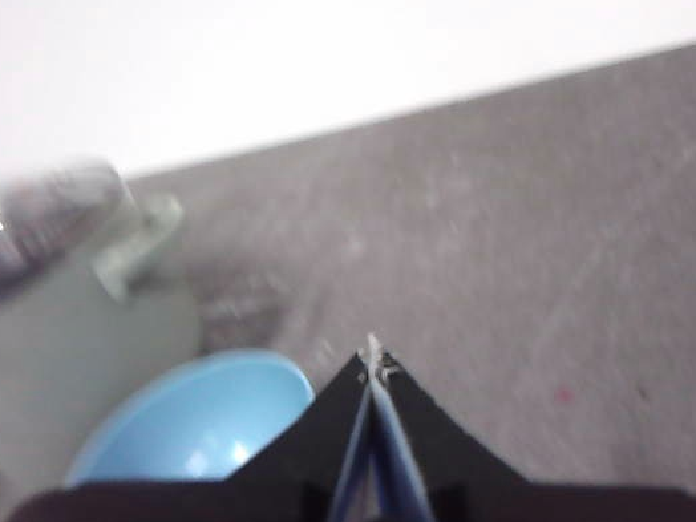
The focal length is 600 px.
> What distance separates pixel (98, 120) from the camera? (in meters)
0.895 meters
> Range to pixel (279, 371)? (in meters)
0.312 meters
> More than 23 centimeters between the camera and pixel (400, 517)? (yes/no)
No
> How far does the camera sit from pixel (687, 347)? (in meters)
0.308 meters
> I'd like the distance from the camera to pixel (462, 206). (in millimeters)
523 millimeters
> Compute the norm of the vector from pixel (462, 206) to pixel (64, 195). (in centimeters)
31.4 centimeters
